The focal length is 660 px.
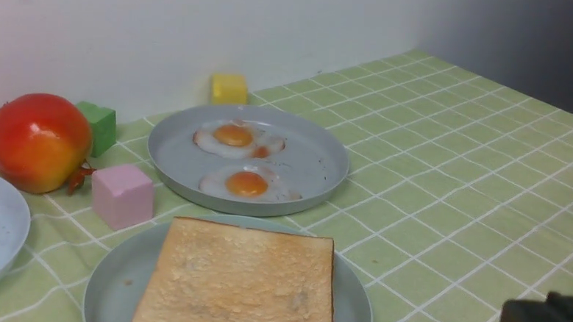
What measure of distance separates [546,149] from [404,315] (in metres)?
0.377

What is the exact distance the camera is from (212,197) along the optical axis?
1.771ft

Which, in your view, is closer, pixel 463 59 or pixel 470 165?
pixel 470 165

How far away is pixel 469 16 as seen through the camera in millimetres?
1054

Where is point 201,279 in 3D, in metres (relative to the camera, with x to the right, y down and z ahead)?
(-0.052, 0.073, 0.406)

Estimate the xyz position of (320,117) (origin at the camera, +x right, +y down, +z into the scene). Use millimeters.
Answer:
(38, -49, 752)

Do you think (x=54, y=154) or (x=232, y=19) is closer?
(x=54, y=154)

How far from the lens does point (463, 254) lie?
546mm

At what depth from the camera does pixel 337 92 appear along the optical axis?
0.828 meters

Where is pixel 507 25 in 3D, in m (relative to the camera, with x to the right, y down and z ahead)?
(0.380, -0.234, 1.158)

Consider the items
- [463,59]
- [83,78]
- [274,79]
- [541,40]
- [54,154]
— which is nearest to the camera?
[54,154]

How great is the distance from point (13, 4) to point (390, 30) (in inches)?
20.91

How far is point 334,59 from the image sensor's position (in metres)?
0.862

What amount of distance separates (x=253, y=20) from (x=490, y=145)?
0.298 m

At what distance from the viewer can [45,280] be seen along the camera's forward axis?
0.443 m

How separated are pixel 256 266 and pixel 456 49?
756 mm

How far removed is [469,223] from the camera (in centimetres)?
59.2

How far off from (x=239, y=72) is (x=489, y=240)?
335 millimetres

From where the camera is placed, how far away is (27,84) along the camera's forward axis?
575mm

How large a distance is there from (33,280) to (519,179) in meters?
0.476

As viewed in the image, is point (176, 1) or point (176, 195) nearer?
point (176, 195)

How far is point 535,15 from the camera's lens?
1.219 metres

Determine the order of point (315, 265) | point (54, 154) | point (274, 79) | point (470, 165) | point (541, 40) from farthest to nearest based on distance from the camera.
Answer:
point (541, 40) > point (274, 79) > point (470, 165) > point (54, 154) > point (315, 265)
